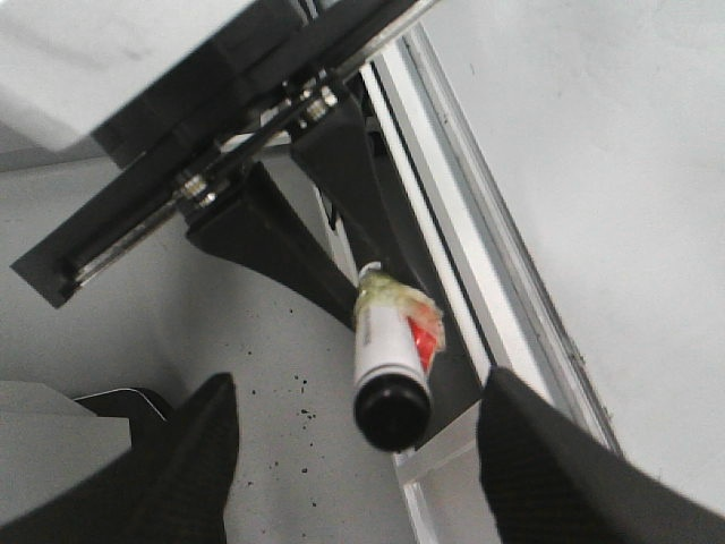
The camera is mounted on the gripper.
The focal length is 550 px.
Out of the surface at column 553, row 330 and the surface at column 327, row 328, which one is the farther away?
The surface at column 327, row 328
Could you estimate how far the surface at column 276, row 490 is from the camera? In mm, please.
~1012mm
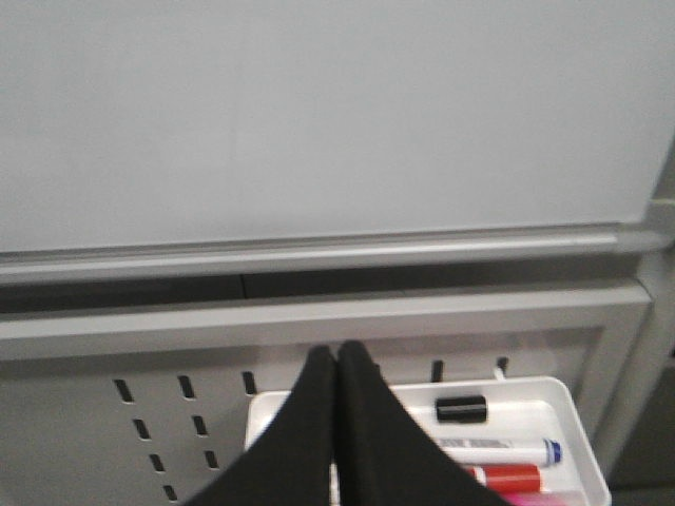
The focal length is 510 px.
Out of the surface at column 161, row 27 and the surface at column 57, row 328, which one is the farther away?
The surface at column 57, row 328
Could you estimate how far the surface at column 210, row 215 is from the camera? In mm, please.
~249mm
